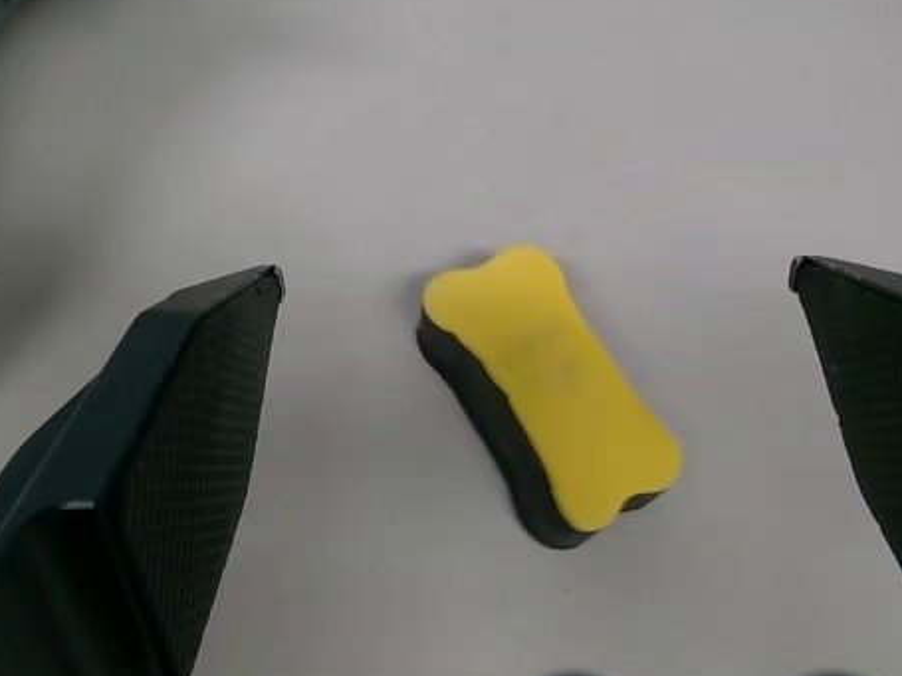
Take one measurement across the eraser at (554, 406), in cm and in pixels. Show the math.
Physical size ≈ 6.9 cm
Endpoints: (470, 265), (617, 512)
Apparent size = √((617 - 470)² + (512 - 265)²) = 287 px
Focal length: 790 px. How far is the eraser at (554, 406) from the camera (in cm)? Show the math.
Depth = focal length · physical size / apparent size = 790 · 6.9 / 287 = 19.0 cm
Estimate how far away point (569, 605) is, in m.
0.172
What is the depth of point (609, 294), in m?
0.216
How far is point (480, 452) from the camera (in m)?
0.192
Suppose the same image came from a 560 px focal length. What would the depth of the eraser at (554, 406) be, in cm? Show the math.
Depth = focal length · physical size / apparent size = 560 · 6.9 / 287 = 13.5 cm
